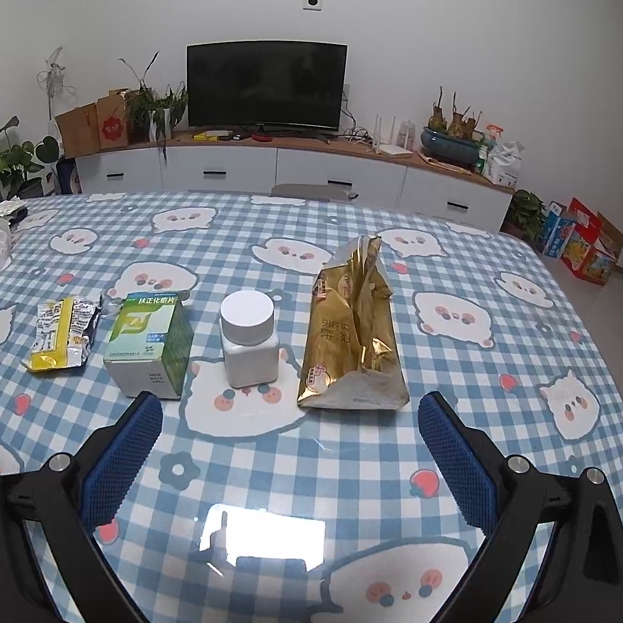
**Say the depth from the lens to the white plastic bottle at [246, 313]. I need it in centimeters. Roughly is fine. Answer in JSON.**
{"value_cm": 21}

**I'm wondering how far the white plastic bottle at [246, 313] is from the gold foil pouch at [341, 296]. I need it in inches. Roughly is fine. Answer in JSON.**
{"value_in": 5}

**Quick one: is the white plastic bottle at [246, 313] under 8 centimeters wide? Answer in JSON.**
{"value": true}

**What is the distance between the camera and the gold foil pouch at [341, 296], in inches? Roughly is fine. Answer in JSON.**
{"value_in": 12}

